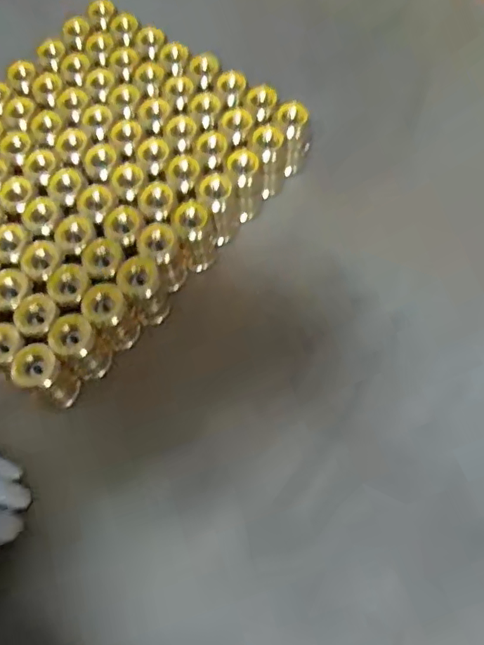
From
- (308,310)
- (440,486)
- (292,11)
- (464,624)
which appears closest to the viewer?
(464,624)

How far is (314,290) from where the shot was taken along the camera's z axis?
1.540 feet

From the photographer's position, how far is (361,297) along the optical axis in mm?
465

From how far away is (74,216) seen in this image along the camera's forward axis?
426 millimetres

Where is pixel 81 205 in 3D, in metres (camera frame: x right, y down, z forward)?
(-0.130, -0.095, 0.429)

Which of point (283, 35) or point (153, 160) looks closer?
point (153, 160)

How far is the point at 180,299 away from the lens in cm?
46.7

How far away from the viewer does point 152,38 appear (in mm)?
485

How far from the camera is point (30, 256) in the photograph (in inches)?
16.33

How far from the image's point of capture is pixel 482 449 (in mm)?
419

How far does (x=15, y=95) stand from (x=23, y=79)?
26 mm

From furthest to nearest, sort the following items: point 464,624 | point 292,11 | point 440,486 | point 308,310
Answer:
1. point 292,11
2. point 308,310
3. point 440,486
4. point 464,624

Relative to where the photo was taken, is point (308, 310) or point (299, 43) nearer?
point (308, 310)

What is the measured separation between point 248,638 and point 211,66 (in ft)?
1.46

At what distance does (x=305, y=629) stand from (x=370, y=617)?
4.2 centimetres

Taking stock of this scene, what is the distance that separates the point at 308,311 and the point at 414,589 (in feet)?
0.69

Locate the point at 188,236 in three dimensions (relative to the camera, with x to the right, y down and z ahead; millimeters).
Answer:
(-42, -68, 419)

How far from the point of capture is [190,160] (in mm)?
445

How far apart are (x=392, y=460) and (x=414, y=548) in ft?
0.20

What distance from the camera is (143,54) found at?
486 mm

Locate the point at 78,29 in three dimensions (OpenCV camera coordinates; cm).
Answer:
(-15.8, -28.2, 50.1)

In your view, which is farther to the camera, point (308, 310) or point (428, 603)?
point (308, 310)

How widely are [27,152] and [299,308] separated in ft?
0.88
